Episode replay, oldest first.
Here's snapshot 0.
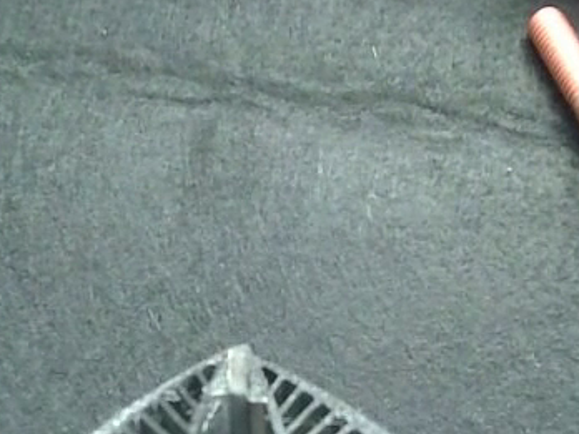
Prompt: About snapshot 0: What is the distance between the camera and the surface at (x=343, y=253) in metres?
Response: 0.168

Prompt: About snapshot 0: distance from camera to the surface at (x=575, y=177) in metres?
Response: 0.169

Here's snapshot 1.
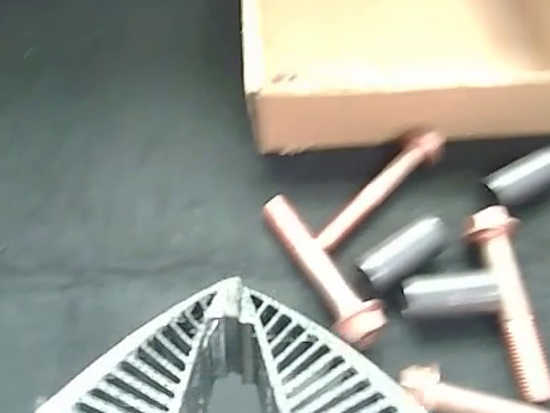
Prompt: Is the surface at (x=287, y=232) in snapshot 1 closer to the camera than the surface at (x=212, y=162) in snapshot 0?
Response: No

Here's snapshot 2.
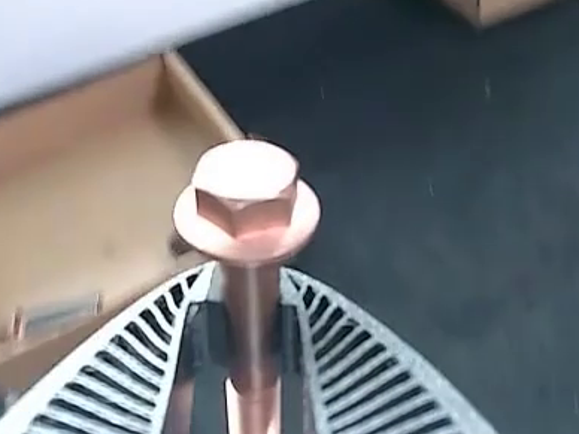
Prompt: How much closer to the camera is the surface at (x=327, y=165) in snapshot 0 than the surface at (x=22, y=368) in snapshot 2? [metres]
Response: 0.122

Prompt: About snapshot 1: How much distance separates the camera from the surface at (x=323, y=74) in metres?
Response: 0.300

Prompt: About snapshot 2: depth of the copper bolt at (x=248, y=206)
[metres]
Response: 0.093

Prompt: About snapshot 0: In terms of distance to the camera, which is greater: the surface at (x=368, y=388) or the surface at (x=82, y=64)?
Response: surface at (x=82, y=64)

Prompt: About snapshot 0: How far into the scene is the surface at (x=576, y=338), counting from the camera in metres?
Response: 0.154

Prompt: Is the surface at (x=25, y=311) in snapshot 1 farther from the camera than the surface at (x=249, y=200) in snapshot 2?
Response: Yes

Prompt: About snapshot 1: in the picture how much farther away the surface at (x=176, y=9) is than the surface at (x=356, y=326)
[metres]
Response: 0.123

